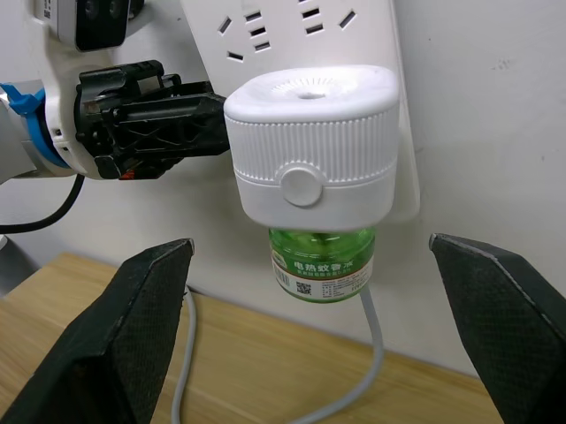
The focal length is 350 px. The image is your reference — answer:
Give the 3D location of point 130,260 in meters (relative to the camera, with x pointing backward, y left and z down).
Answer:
(-0.082, 0.036, 0.012)

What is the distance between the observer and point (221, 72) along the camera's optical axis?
16.2 centimetres

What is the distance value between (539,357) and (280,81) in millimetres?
114

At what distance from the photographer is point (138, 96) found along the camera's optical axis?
0.17 metres

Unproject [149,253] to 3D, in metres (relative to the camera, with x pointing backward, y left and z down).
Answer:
(-0.086, 0.033, 0.010)

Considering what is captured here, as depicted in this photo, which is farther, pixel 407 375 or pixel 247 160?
pixel 407 375

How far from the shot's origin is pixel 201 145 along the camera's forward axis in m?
0.16

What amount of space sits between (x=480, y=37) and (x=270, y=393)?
302mm

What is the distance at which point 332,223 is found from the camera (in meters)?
0.10

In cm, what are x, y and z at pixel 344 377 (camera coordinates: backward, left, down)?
(-30.4, -5.4, 14.6)

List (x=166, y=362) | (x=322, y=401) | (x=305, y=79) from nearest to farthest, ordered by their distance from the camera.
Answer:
(x=166, y=362) → (x=305, y=79) → (x=322, y=401)

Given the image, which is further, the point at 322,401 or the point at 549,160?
the point at 322,401

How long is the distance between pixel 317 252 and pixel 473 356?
0.06 metres

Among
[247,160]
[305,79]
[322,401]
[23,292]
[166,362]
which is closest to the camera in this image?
[166,362]

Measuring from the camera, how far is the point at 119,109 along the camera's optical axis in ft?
0.54

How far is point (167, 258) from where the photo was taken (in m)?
0.08

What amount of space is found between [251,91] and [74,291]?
1.563ft

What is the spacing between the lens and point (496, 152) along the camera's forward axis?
185 mm

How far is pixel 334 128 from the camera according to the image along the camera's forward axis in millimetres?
90

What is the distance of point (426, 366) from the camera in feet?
0.97

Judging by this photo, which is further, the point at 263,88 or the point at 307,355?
the point at 307,355

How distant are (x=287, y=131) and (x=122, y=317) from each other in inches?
2.35

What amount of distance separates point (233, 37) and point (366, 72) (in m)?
0.06
